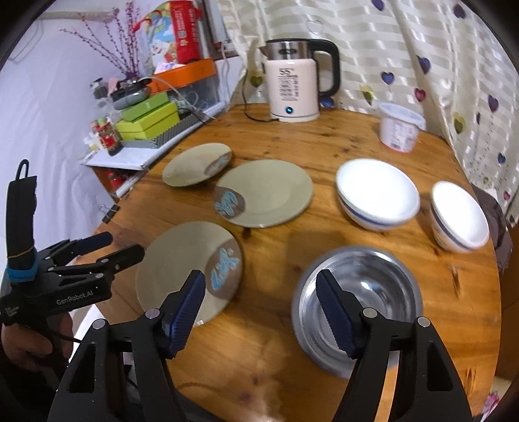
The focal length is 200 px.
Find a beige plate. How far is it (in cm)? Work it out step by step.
Location: (262, 192)
Opposite edges: (214, 201), (312, 185)
Apparent size = sqrt((312 - 214)^2 + (201 - 185)^2) = 99 px
Real size: about 14.8 cm
Depth = focal length * real size / apparent size = 200 * 14.8 / 99 = 29.9 cm
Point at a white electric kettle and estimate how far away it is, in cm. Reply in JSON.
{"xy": [291, 66], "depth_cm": 37.5}
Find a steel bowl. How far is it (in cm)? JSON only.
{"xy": [381, 281], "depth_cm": 17.6}
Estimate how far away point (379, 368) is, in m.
0.043
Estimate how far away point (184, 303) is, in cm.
8.0
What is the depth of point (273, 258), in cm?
23.9
